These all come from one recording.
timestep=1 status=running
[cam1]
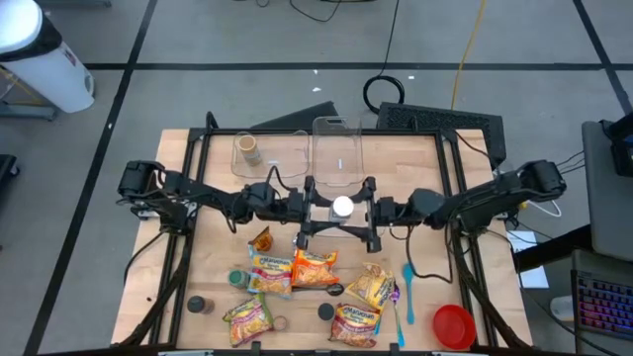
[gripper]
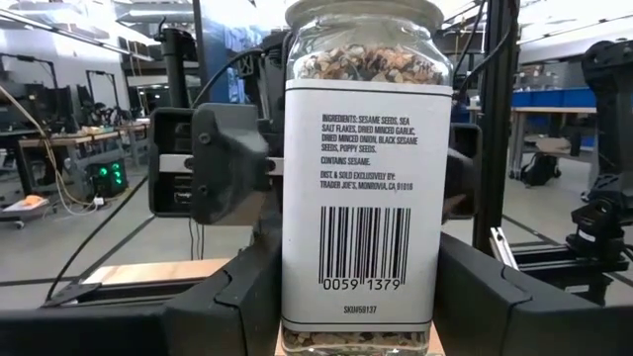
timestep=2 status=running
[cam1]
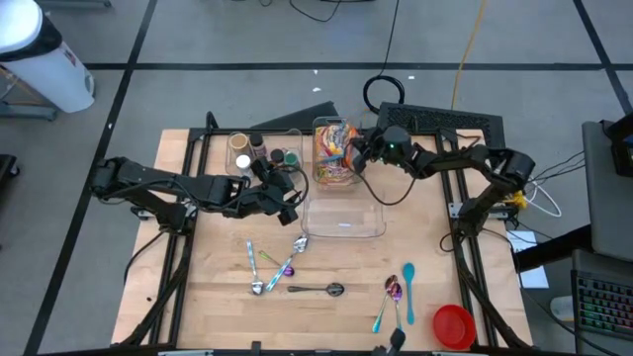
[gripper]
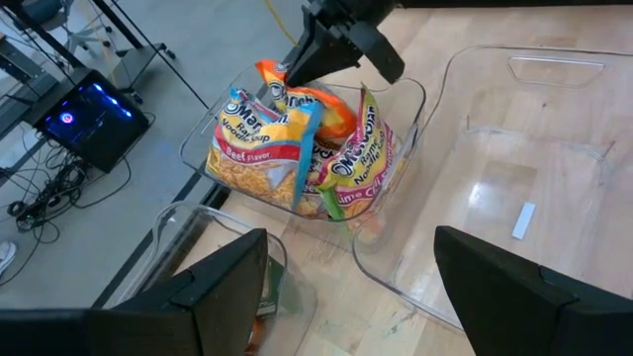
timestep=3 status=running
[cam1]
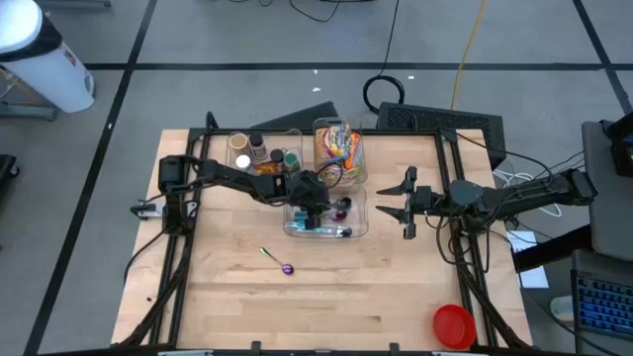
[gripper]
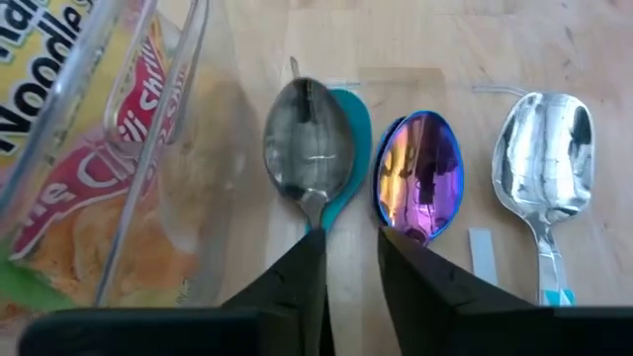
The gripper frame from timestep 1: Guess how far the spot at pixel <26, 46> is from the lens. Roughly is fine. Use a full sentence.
Measured from the camera, the spot at pixel <26, 46> is 4.1 metres away.

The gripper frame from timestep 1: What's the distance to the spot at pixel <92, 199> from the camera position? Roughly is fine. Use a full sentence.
By my estimate, the spot at pixel <92, 199> is 3.9 metres from the camera.

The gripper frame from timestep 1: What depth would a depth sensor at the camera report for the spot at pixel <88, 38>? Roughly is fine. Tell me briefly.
The spot at pixel <88, 38> sits 4.6 metres from the camera.

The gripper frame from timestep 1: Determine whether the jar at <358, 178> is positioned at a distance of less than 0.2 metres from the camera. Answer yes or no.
yes

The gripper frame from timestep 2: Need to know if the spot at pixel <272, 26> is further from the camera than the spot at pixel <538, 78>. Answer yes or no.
yes

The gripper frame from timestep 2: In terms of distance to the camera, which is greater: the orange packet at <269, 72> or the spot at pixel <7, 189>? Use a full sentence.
Given the orange packet at <269, 72> and the spot at pixel <7, 189>, the farther one from the lens is the spot at pixel <7, 189>.

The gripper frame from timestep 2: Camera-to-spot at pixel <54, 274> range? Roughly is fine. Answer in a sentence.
The distance between the camera and the spot at pixel <54, 274> comes out to 1.8 metres.

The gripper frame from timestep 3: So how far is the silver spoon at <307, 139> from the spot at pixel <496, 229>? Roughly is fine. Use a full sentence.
The distance of the silver spoon at <307, 139> from the spot at pixel <496, 229> is about 0.1 metres.

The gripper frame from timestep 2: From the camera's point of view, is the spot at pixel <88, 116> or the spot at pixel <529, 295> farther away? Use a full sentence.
Of the two, the spot at pixel <529, 295> and the spot at pixel <88, 116>, the farther is the spot at pixel <88, 116>.

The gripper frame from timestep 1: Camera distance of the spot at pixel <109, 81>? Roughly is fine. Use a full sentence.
Seen from the camera, the spot at pixel <109, 81> lies at a depth of 4.8 metres.

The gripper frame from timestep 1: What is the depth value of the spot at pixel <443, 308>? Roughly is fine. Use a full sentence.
The camera sees the spot at pixel <443, 308> at a depth of 0.1 metres.

